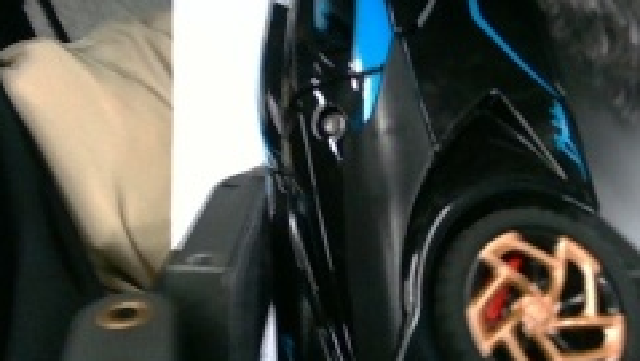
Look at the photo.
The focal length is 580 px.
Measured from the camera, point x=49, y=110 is 26.5 cm away.
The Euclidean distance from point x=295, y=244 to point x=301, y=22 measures 3.5 cm.
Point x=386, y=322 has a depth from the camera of 7.5 cm.
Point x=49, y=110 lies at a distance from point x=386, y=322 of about 23.7 cm.
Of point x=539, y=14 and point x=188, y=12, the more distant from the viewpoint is point x=188, y=12.
